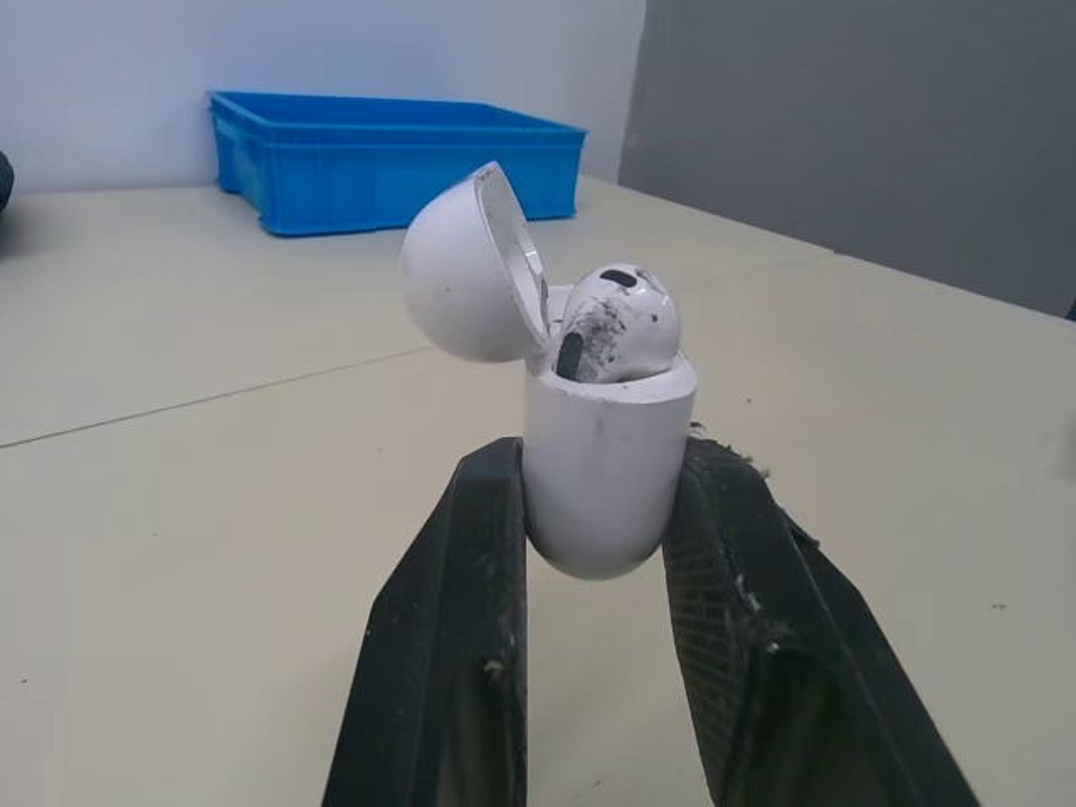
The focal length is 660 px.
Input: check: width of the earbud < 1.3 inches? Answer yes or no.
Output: yes
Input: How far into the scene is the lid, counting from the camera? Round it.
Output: about 3 inches
